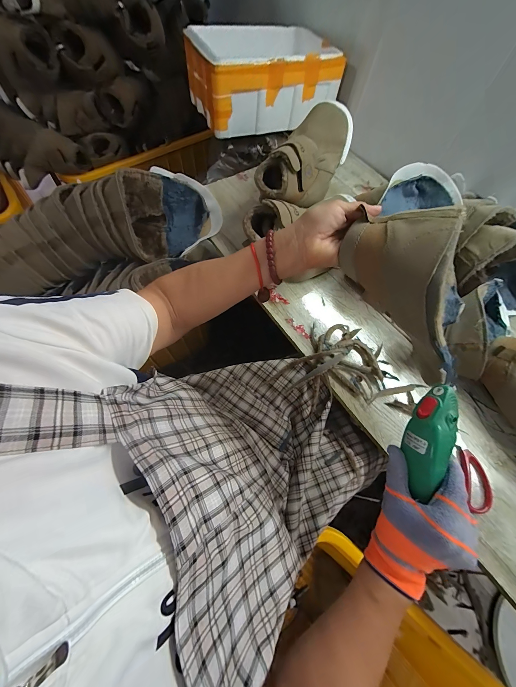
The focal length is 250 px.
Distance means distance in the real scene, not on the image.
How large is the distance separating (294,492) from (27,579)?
0.391 meters

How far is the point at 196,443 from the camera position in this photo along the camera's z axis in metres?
0.259

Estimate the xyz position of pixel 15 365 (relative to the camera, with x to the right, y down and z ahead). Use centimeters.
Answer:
(-14.8, 1.4, 15.4)

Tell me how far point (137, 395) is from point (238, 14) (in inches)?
52.20

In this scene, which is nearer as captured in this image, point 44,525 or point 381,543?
point 44,525

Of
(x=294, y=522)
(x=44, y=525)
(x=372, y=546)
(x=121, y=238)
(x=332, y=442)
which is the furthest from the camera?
(x=121, y=238)

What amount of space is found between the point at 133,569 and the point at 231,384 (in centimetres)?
33.6

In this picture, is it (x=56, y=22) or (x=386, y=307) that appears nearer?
(x=386, y=307)

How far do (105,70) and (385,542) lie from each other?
1.397 m

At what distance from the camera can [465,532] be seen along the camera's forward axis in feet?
0.825

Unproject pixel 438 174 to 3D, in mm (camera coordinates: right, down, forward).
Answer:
(376, -352, 524)

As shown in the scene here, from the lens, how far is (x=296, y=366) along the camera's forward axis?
519 millimetres

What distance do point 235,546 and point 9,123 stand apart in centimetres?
155.9

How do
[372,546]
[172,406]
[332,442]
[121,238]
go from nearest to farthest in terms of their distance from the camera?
[172,406]
[372,546]
[332,442]
[121,238]

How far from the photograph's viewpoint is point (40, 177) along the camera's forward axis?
98.3 centimetres

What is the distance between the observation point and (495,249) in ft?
1.638

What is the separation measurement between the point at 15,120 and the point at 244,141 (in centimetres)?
87.5

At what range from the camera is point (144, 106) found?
0.965 meters

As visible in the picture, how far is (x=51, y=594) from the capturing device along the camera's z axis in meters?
0.117

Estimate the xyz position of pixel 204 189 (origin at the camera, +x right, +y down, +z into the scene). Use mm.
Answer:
(-134, -383, 625)

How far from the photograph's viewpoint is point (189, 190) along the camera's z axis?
1.960ft

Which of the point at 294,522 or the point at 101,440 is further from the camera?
the point at 294,522

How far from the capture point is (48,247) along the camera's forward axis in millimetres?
570
